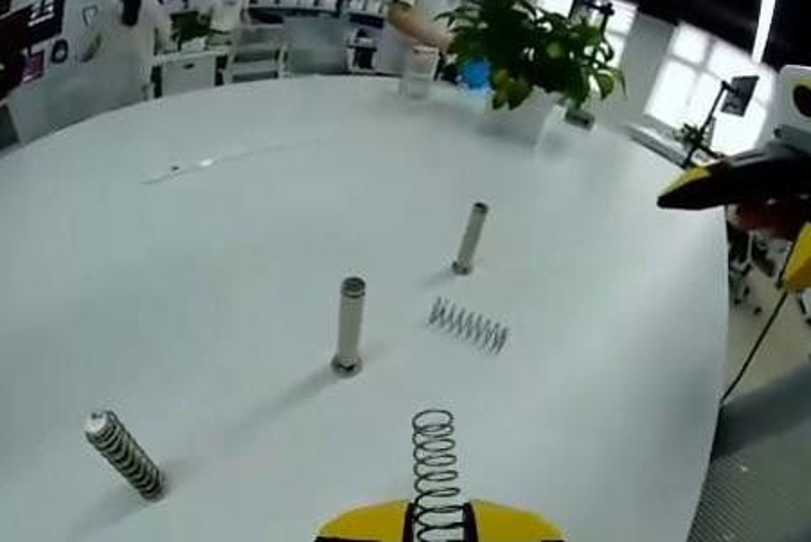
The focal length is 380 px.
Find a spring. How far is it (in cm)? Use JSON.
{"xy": [481, 330], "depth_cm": 25.6}
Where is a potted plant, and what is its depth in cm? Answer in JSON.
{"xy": [545, 58], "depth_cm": 57.0}
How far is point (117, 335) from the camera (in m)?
0.175
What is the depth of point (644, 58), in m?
3.746
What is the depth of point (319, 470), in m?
0.161
